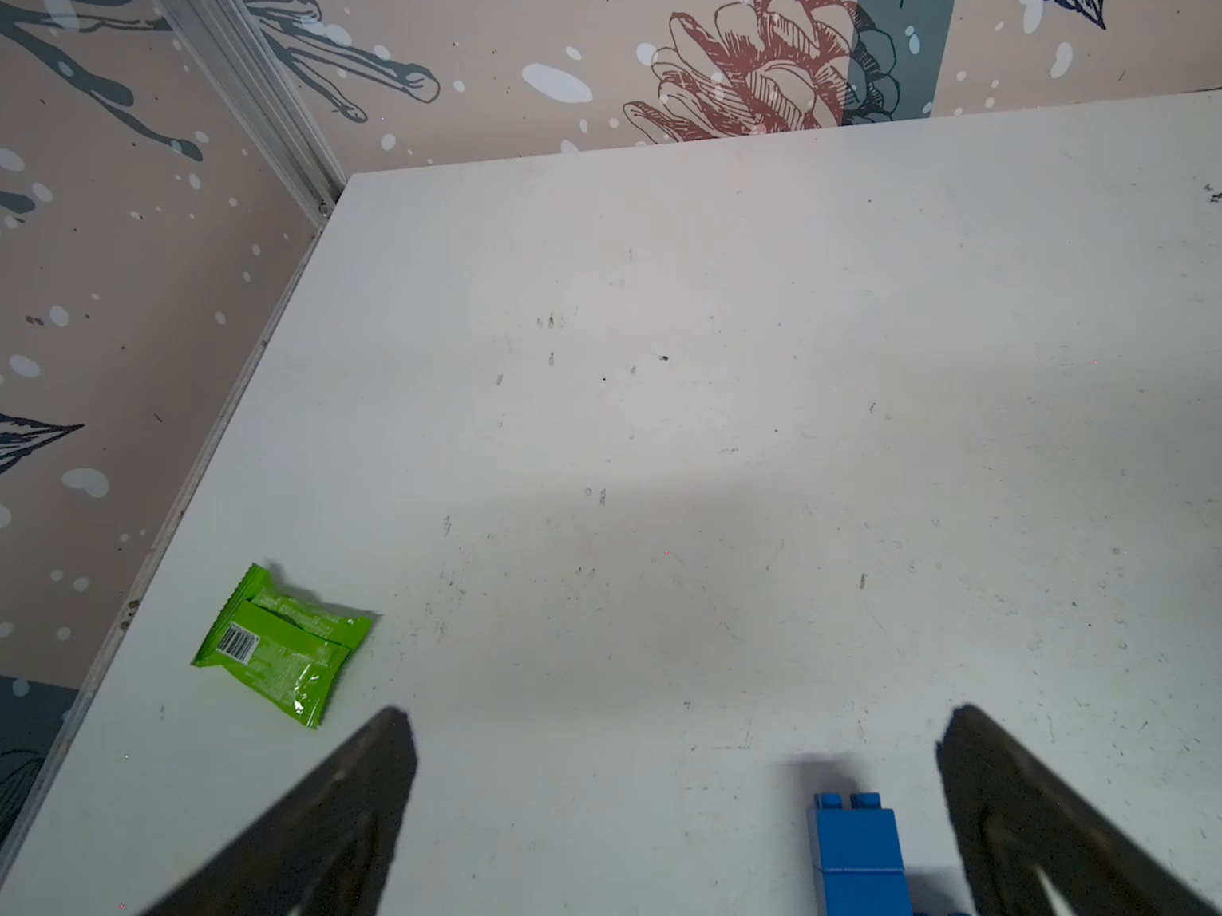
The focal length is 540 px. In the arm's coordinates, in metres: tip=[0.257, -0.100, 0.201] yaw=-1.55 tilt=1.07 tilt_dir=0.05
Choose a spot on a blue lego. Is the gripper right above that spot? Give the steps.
Blue lego: pixel (854, 838)
Where the gripper would land: (698, 788)
Offset right in the picture ≈ 0.062 m
Offset up in the picture ≈ -0.017 m
Picture right, in the arm's axes = (cos(yaw), sin(yaw)) = (cos(-1.55), sin(-1.55)) = (0.021, -1.000)
Picture up, in the arm's axes = (-sin(yaw), cos(yaw)) = (1.000, 0.021)
Move = offset right * picture right + offset up * picture up = 0.062 * (0.021, -1.000) + (-0.017) * (1.000, 0.021) = (-0.016, -0.062) m
Target = tip + move = (0.257, -0.100) + (-0.016, -0.062) = (0.241, -0.162) m
Length of the move = sqrt((-0.016)^2 + (-0.062)^2) = 0.064 m
Lined up (within 0.02 m)? 0.064 >= 0.02, so no
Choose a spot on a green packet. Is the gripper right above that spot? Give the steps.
Green packet: pixel (285, 645)
Where the gripper would land: (698, 788)
Offset right in the picture ≈ -0.220 m
Offset up in the picture ≈ 0.062 m
Picture right, in the arm's axes = (cos(yaw), sin(yaw)) = (cos(-1.55), sin(-1.55)) = (0.021, -1.000)
Picture up, in the arm's axes = (-sin(yaw), cos(yaw)) = (1.000, 0.021)
Move = offset right * picture right + offset up * picture up = -0.220 * (0.021, -1.000) + 0.062 * (1.000, 0.021) = (0.057, 0.221) m
Target = tip + move = (0.257, -0.100) + (0.057, 0.221) = (0.314, 0.121) m
Length of the move = sqrt(0.057^2 + 0.221^2) = 0.228 m
Lined up (within 0.02 m)? 0.228 >= 0.02, so no
